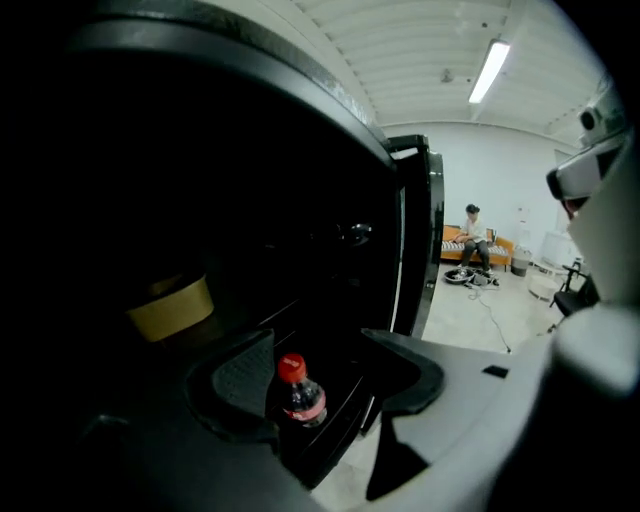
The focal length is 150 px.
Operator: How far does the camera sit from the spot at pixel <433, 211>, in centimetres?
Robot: About 16.6 centimetres
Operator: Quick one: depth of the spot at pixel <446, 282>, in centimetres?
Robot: About 179.0 centimetres
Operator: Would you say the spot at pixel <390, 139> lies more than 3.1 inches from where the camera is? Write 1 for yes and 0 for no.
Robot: 1
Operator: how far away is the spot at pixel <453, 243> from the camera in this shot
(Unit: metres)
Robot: About 2.236 metres
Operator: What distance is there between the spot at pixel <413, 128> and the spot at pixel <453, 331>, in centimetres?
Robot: About 362.4 centimetres
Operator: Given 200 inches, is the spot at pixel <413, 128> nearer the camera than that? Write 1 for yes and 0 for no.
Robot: 1
